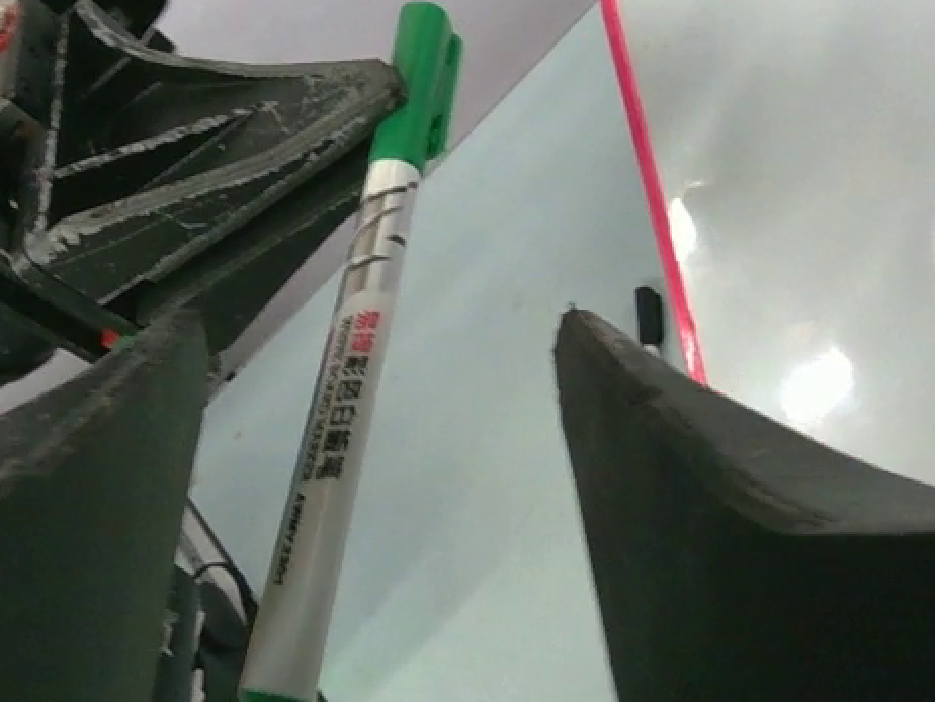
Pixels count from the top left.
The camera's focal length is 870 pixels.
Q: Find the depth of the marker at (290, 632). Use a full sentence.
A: In this image, the depth of the marker at (290, 632) is roughly 12.2 cm.
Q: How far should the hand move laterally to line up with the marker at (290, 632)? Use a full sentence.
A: For the fingers to line up with the marker at (290, 632), the hand should shift 1.3 cm to the left.
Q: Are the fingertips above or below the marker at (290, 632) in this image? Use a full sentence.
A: In the image, the fingertips are above the marker at (290, 632).
